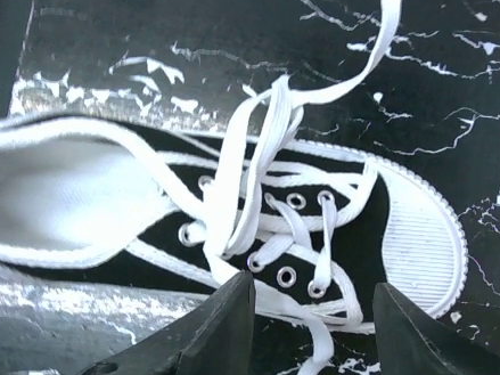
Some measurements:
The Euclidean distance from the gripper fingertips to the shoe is 126 mm.
